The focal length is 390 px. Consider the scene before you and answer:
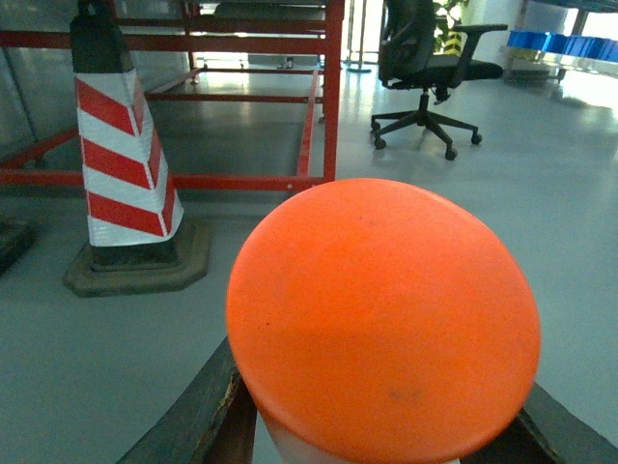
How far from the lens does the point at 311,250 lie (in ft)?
0.205

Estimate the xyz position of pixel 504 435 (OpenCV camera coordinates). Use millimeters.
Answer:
(34, 35, 70)

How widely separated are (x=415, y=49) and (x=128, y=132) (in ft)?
4.733

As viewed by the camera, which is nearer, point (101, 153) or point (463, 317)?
point (463, 317)

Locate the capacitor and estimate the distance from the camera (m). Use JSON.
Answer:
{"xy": [383, 313], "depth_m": 0.060}

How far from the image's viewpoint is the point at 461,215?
67 millimetres

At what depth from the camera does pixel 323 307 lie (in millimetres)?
61

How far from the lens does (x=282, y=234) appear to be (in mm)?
64

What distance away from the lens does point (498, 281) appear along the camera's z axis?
0.062m

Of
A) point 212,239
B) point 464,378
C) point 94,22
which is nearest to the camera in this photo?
point 464,378

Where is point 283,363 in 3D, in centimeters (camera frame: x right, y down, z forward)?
(-0.5, 1.9, 6.0)

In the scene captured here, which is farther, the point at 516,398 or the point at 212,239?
the point at 212,239

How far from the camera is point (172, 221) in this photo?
1.079m

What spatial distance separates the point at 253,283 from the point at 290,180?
1.269 m

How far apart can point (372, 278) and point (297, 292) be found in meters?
0.012

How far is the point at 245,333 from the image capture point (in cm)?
6.2

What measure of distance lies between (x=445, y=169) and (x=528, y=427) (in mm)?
1897

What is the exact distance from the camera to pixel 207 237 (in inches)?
47.49
